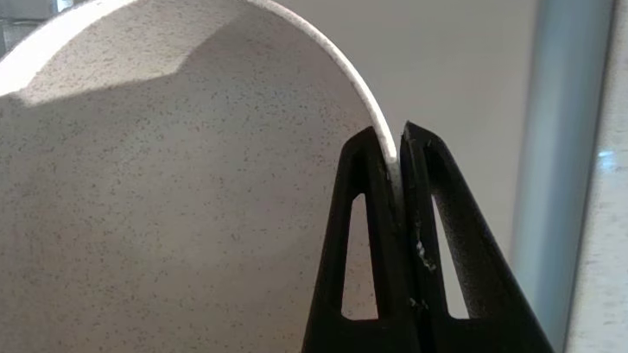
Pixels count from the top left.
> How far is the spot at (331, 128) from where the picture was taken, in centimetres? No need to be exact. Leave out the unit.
16
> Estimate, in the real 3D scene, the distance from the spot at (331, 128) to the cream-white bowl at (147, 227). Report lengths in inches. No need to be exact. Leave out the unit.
3
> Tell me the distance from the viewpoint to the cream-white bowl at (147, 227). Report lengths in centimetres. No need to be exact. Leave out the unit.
18
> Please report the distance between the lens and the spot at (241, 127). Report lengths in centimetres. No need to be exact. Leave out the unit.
17
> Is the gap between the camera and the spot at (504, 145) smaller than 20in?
yes
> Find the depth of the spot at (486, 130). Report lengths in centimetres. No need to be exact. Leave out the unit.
29
